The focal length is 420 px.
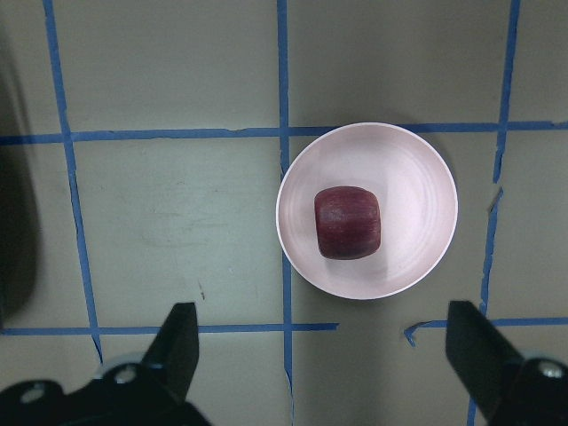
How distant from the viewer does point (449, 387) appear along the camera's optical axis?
53.3cm

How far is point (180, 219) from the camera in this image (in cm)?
47.9

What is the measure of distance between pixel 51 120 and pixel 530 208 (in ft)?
1.785

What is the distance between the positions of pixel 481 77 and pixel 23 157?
1.666ft

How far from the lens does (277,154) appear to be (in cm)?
46.2

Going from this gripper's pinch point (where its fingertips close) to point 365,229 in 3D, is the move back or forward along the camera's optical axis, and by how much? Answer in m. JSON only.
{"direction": "forward", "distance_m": 0.241}

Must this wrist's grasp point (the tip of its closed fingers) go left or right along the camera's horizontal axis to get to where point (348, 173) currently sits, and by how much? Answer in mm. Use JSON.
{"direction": "right", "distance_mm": 52}

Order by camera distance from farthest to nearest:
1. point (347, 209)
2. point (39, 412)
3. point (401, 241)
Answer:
point (401, 241) → point (347, 209) → point (39, 412)

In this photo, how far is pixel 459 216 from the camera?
1.568 ft

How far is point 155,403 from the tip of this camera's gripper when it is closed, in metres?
0.085

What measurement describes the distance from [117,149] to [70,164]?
0.186ft

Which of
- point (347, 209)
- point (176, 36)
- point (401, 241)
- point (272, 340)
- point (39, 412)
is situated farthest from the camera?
point (272, 340)

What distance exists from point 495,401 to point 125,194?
1.502 ft

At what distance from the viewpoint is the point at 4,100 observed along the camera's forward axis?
44.5cm

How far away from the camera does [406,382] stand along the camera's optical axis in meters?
0.531

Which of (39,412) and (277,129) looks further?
(277,129)

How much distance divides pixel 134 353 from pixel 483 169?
468mm

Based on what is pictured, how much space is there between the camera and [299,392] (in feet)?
1.756

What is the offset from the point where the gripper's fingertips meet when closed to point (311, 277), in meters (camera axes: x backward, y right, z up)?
(-0.310, 0.012, -0.036)

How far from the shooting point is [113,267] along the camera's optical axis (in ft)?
1.619

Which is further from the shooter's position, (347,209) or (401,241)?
(401,241)

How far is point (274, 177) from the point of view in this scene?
468 millimetres

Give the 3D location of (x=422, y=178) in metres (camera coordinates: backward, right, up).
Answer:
(-0.458, 0.144, 0.036)

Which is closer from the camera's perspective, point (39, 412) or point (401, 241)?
point (39, 412)

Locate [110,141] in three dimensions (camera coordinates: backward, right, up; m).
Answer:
(-0.458, -0.199, 0.077)

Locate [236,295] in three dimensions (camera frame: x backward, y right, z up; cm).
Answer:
(-50.3, -6.6, -10.2)

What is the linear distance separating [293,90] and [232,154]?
97mm
